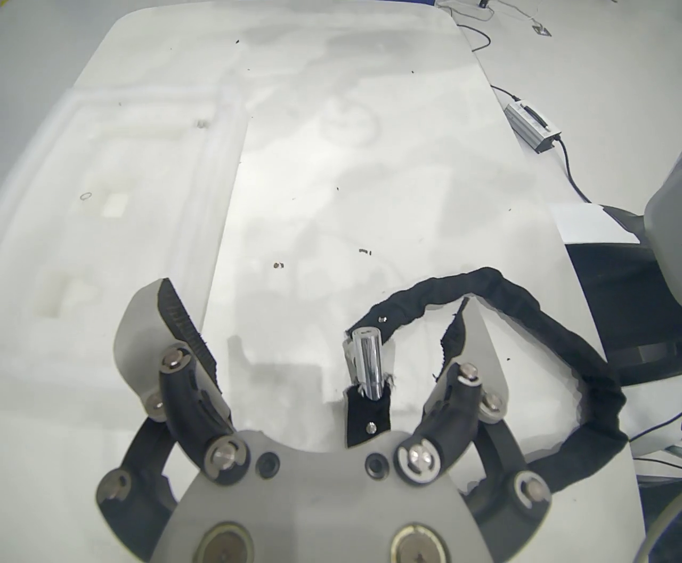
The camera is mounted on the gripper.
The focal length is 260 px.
1. Compute the depth of the point at (319, 135) in camera coordinates. Answer in cm. Reply in plain English.
29.4 centimetres or so.
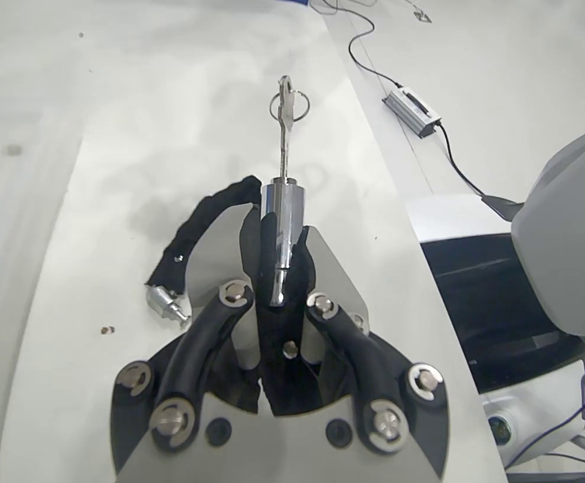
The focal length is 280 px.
2. Compute the depth of the point at (200, 1) in camera coordinates. Answer in cm. Reply in plain English.
42.2 centimetres or so.
